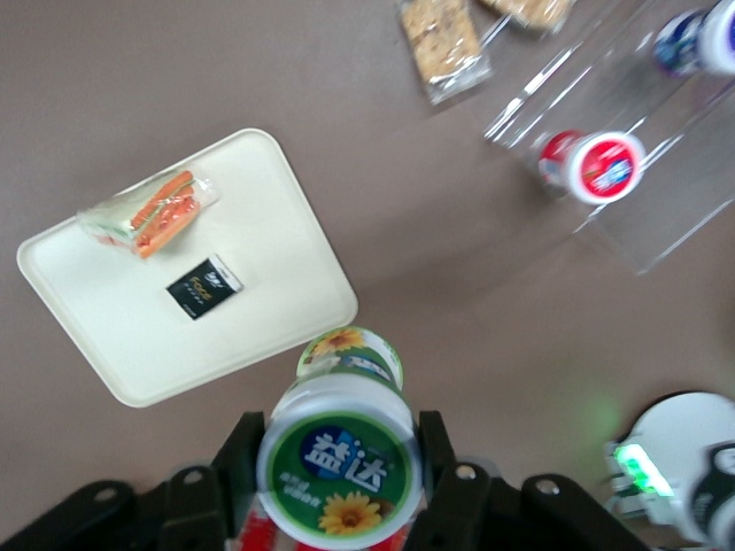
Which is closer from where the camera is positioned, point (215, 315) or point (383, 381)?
point (383, 381)

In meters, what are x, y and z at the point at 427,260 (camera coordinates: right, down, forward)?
(0.068, -0.020, 0.549)

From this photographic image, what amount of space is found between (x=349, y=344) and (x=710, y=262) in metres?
0.545

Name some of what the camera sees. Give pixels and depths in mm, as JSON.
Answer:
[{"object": "gum", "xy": [338, 462], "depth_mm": 137}]

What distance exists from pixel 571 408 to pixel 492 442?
0.121 m

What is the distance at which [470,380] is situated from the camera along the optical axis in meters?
0.604

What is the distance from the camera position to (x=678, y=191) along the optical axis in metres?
0.509

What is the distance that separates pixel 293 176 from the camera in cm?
51.9

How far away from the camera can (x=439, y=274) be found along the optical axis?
55.6 centimetres

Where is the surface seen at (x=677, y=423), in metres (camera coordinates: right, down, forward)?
(0.397, 0.192, 0.571)

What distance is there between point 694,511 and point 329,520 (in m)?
0.541

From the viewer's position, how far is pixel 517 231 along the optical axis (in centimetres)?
53.3

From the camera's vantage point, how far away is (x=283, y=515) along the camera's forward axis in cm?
14.1

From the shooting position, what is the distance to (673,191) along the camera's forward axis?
0.509 metres

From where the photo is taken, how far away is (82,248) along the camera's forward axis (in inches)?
22.11

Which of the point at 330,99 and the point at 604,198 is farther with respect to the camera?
the point at 330,99

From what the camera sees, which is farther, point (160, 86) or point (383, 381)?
point (160, 86)

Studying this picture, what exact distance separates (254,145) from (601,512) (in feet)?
1.636
